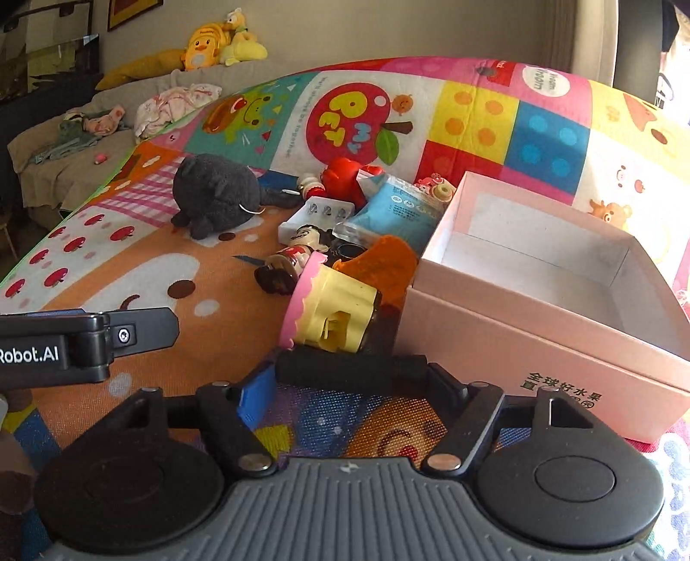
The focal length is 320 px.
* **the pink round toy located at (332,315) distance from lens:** 0.161 m.
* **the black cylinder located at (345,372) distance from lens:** 0.141 m.
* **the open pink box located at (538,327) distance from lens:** 0.128 m.
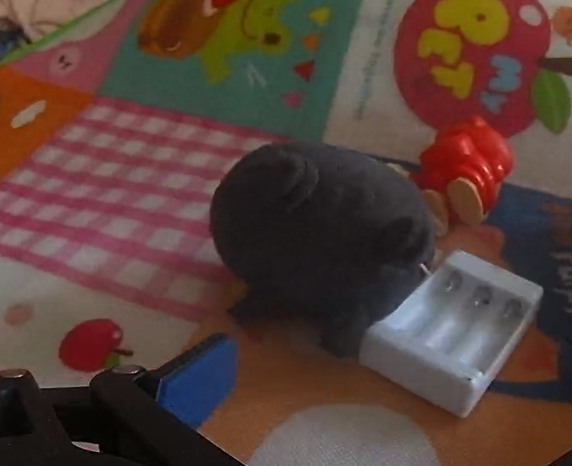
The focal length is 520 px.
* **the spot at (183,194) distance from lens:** 0.308 m.
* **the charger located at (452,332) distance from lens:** 0.199 m.
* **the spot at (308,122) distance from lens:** 0.370 m.
